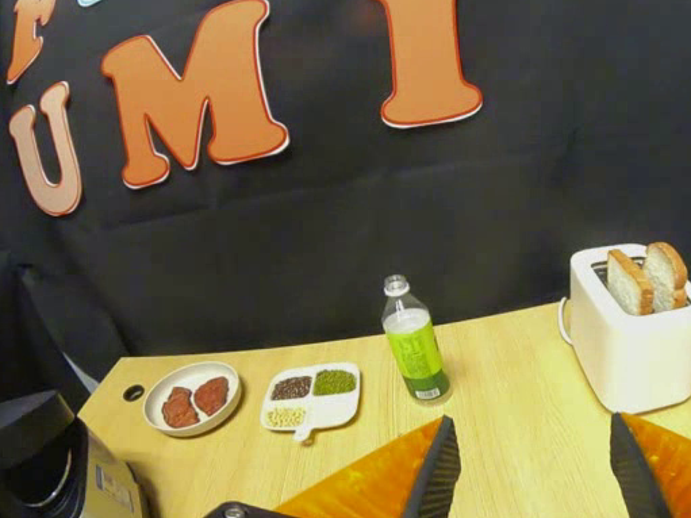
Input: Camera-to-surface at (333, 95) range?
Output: Approximately 0.654m
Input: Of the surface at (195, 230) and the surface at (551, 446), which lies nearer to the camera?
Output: The surface at (551, 446)
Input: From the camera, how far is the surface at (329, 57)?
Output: Approximately 0.630m
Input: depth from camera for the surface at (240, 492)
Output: Approximately 0.495m
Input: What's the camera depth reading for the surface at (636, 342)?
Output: Approximately 0.348m
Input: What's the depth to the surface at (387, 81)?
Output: Approximately 0.633m
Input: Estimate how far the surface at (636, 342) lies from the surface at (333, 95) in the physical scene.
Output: Approximately 0.585m
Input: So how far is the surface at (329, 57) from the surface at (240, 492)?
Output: Approximately 0.719m
